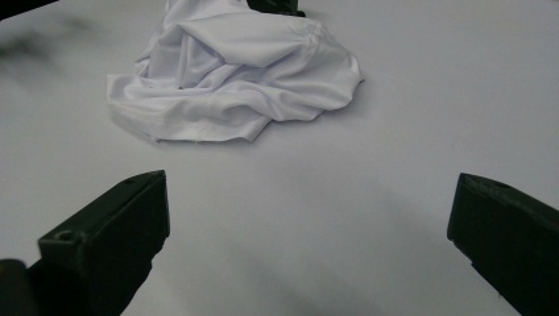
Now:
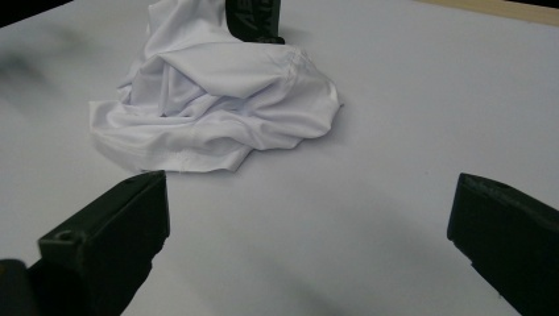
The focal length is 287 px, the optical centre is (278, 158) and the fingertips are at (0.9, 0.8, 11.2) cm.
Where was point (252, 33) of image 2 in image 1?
[272, 8]
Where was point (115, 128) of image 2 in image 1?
[132, 99]
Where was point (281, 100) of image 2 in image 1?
[301, 70]
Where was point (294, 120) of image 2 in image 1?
[314, 90]
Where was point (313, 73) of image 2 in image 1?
[334, 44]
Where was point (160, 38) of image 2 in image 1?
[179, 10]
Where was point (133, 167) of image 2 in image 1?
[149, 137]
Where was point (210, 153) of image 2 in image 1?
[227, 123]
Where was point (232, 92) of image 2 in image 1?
[252, 60]
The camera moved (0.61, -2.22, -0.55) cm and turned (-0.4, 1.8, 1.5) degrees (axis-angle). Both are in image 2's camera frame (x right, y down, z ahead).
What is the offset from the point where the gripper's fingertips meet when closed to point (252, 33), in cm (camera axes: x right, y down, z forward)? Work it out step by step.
Match in image 1: (272, 8)
Lens distortion: small
Without the rotation = (272, 8) rotated by (0.4, -1.8, -1.5) degrees = (259, 6)
Disparity in y = 6 - 33 = -27 px
Pixels from centre = 6 - 158 = -152 px
Depth = (focal length * move down - pixels from centre * move ahead) / disparity = (287 * (-2.22) - (-152) * (-0.55)) / (-27) = (-637.14 - 83.6) / (-27) = -720.74 / (-27) = 26.7 cm
Right of the camera: about -2.4 cm
Down from the camera: about -11.8 cm
Offset = (right, down, depth) - fingertips = (-2.4, -11.8, 26.7) - (0.9, 0.8, 11.2) = (-3.3, -12.6, 15.5) cm
Would the fingertips close on that exact spot? no
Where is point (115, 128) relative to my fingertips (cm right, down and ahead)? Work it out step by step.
Match in image 1: (132, 99)
Lens distortion: small
Without the rotation = (132, 99) rotated by (0.4, -1.8, -1.5) degrees = (119, 100)
Disparity in y = 100 - 128 = -28 px
Pixels from centre = 100 - 158 = -58 px
Depth = (focal length * move down - pixels from centre * move ahead) / disparity = (287 * (-2.22) - (-58) * (-0.55)) / (-28) = (-637.14 - 31.9) / (-28) = -669.04 / (-28) = 23.9 cm
Right of the camera: about -13.7 cm
Down from the camera: about -2.6 cm
Offset = (right, down, depth) - fingertips = (-13.7, -2.6, 23.9) - (0.9, 0.8, 11.2) = (-14.6, -3.4, 12.7) cm
Would the fingertips close on that exact spot? no
